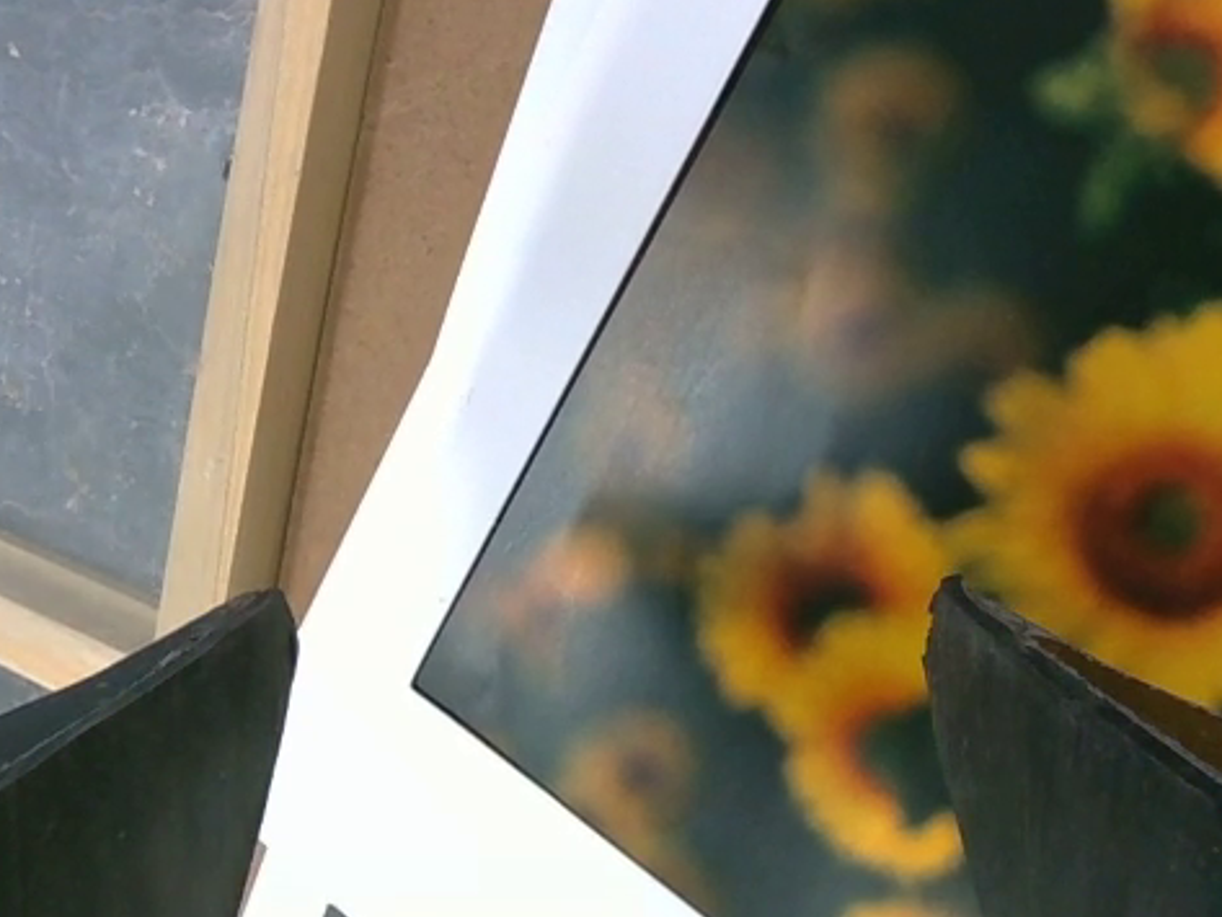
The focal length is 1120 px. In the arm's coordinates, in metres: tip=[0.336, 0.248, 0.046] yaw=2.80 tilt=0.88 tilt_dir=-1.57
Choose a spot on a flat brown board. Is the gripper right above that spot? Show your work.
Flat brown board: at (419, 174)
Spot straight below the gripper: (691, 574)
Error right in the image ≈ -0.049 m
Error up in the image ≈ 0.067 m
Image right, in the arm's axes = (cos(yaw), sin(yaw)) = (cos(2.80), sin(2.80)) = (-0.942, 0.335)
Image up, in the arm's axes = (-sin(yaw), cos(yaw)) = (-0.335, -0.942)
Move = error right × image right + error up × image up = -0.049 × (-0.942, 0.335) + 0.067 × (-0.335, -0.942) = (0.024, -0.080) m
Goal = tip + move = (0.336, 0.248) + (0.024, -0.080) = (0.360, 0.168) m
Distance to move = √(0.024² + (-0.080)²) = 0.084 m
Lined up (within 0.02 m)? 0.084 ≥ 0.02, so no
